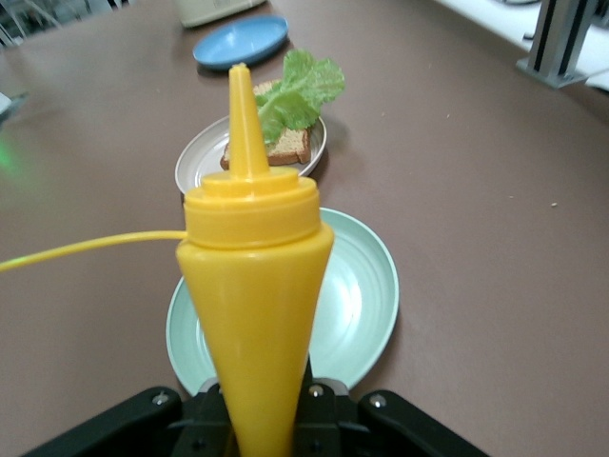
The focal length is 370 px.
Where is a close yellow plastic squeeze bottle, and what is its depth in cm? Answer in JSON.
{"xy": [252, 254], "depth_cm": 8.5}
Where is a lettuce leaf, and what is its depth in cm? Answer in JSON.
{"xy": [311, 83], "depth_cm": 44.7}
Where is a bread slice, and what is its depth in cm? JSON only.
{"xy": [292, 147], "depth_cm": 44.2}
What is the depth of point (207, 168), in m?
0.486
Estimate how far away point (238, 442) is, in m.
0.104
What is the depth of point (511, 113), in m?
0.431
